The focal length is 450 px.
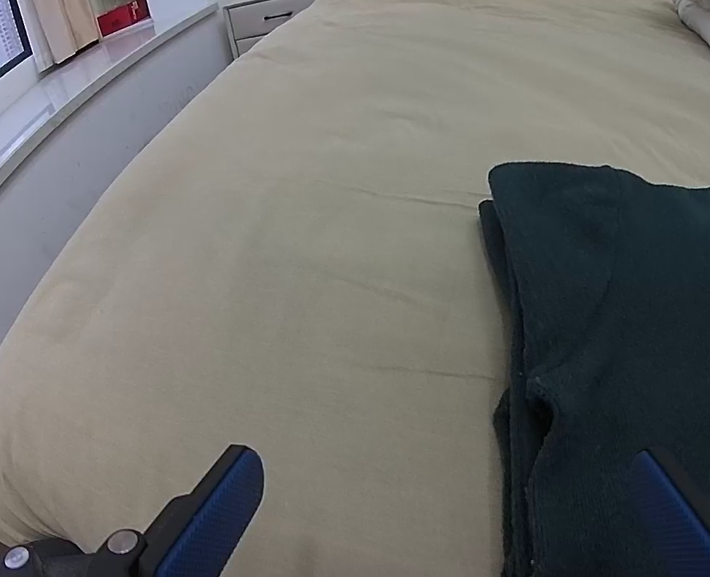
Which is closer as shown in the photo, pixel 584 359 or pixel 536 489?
pixel 536 489

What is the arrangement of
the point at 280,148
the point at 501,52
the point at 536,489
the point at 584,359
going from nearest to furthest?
the point at 536,489
the point at 584,359
the point at 280,148
the point at 501,52

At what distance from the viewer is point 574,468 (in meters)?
0.138

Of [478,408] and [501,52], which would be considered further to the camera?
[501,52]

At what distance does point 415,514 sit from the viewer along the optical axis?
0.147 m

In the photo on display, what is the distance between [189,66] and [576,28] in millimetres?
1584

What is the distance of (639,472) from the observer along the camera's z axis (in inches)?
3.30

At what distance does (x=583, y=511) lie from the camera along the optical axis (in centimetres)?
12.5

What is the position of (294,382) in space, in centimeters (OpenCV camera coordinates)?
(-2.8, 4.1, 19.6)

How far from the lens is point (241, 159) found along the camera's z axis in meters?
0.349

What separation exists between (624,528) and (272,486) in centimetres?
13.3

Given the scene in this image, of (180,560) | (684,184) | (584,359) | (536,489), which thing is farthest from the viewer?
(684,184)

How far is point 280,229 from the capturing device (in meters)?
0.274

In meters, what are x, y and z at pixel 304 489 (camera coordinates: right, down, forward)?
(-0.022, 0.077, 0.161)

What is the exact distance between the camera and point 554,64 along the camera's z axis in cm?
44.1

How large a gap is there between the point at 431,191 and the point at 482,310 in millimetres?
103

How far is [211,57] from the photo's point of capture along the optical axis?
5.750ft

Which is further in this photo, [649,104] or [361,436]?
[649,104]

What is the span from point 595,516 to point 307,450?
113mm

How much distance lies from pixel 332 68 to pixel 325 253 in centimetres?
33.2

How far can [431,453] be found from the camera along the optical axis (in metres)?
0.163

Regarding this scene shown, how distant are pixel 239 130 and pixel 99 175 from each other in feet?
3.890

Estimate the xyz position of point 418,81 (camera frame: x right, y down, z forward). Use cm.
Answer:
(5.7, -21.1, 41.8)
